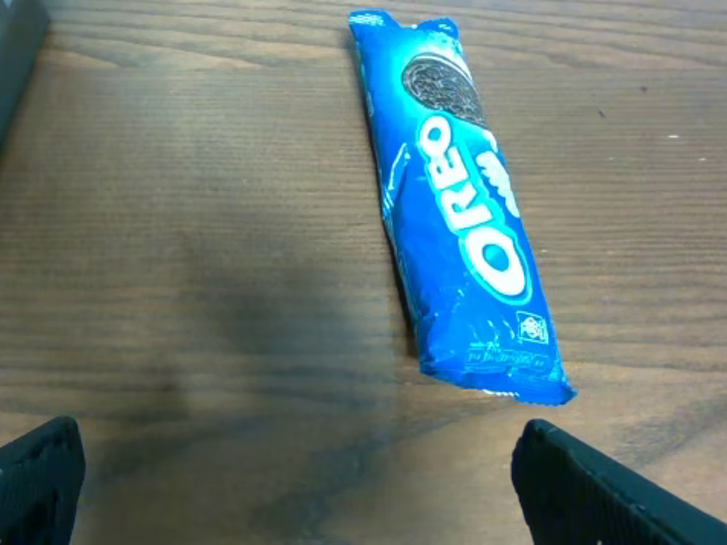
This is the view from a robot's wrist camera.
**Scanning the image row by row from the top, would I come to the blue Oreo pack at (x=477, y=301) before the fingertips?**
yes

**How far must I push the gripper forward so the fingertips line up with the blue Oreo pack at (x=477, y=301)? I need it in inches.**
3.2

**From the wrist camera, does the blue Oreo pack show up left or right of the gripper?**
right

